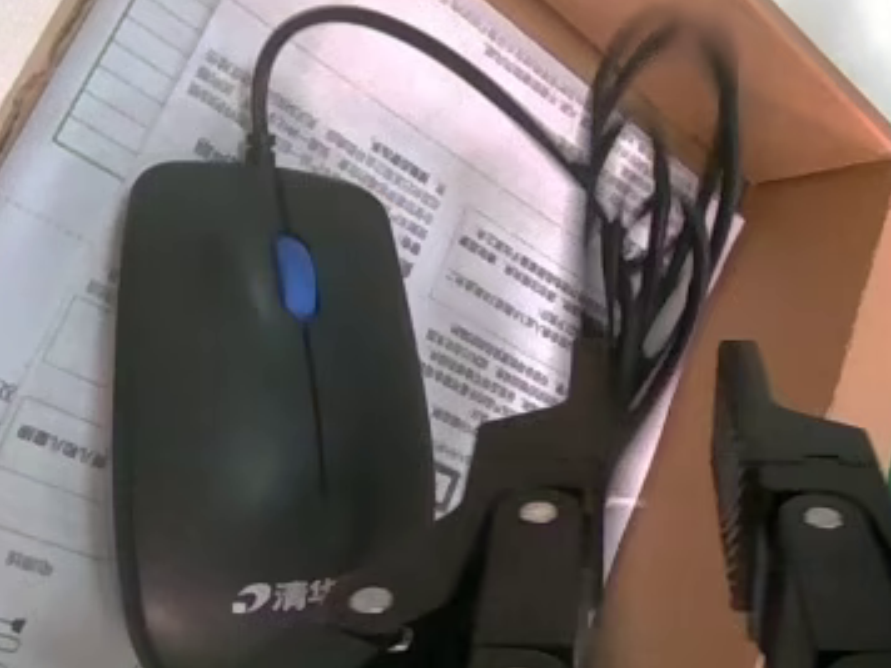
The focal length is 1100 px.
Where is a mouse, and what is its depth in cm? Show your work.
Position in the image: (269, 409)
Endpoints: (113, 430), (426, 430)
Apparent span = 426 - 113 = 313 px
Actual span ≈ 5.9 cm
Distance from the camera = focal length · actual span / apparent span = 1100 · 5.9 / 313 = 20.7 cm
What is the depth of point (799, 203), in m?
0.29
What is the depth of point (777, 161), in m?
0.29
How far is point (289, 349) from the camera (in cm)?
20.4
